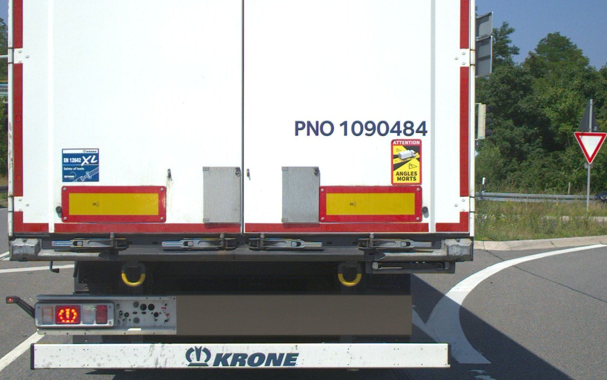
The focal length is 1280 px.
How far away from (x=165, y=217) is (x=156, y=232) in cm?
10

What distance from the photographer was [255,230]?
6.96 metres

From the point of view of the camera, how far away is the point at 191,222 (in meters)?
7.36

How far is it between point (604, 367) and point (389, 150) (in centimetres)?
379

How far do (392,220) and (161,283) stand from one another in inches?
90.3

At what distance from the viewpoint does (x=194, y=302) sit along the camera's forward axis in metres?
9.91

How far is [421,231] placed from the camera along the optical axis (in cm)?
703

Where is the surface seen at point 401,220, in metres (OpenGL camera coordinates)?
(0.54, -0.17, -7.01)

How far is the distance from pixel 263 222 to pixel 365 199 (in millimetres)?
667

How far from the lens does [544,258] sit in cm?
2208

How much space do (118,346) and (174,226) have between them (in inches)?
99.6

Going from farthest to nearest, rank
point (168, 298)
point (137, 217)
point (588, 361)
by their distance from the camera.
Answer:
point (588, 361)
point (168, 298)
point (137, 217)

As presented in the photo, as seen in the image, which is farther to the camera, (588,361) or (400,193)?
(588,361)

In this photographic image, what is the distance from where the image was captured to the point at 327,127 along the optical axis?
7250 millimetres

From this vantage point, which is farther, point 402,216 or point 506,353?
point 506,353

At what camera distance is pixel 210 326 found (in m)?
7.26

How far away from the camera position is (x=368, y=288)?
9526 mm

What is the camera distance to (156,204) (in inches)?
273

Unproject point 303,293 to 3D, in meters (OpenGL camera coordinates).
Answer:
(0.00, -0.90, -11.13)

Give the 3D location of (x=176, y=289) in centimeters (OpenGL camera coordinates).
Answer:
(-95, -73, -954)

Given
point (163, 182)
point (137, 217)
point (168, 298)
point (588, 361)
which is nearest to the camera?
point (137, 217)

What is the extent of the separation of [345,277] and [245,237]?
2.12 m

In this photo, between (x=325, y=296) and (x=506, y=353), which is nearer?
(x=325, y=296)
